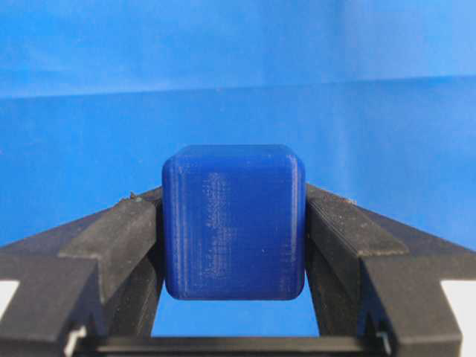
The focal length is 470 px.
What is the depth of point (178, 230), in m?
0.125
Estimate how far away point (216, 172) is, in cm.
12.4
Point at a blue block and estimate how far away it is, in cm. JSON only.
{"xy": [234, 222], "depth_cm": 12.5}
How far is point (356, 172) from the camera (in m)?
0.346
